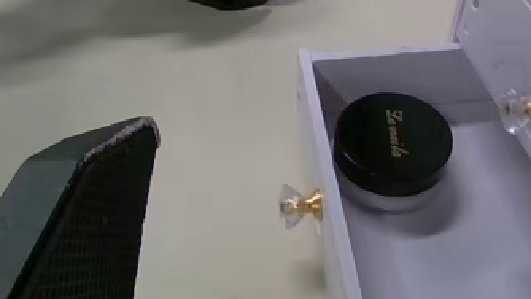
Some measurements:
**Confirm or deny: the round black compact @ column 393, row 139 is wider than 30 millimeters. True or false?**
True.

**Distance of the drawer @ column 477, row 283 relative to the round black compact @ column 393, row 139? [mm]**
71 millimeters.

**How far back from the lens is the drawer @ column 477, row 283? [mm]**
268 millimeters.

